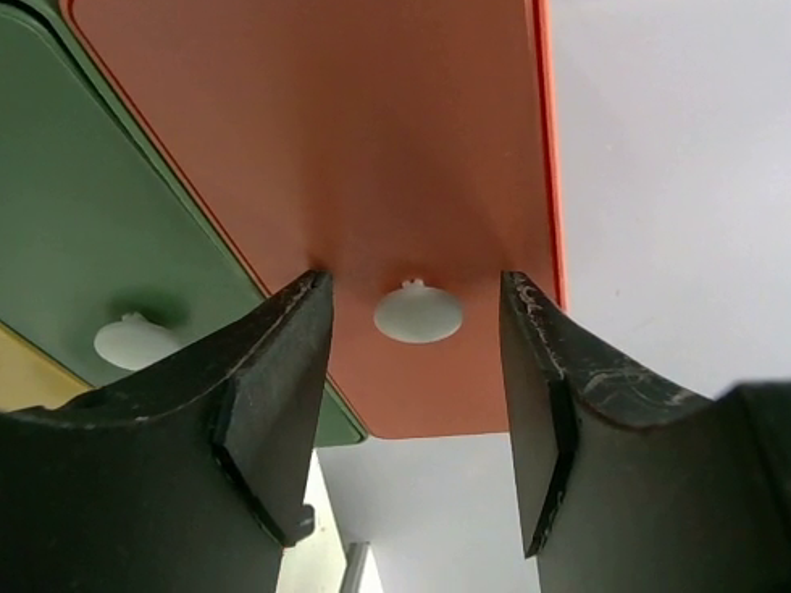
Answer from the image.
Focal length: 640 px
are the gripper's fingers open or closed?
open
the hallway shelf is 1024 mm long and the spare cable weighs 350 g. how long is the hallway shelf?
the hallway shelf is 1024 mm long.
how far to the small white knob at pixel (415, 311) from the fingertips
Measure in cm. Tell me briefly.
Roughly 0.8 cm.
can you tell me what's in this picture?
a dark two-fingered gripper is in front of colourful panels that look like drawer fronts, with pale knobs on the orange and green ones.
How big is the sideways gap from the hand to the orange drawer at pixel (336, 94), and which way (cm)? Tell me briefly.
Maybe 1.1 cm left.
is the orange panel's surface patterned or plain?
plain and smooth
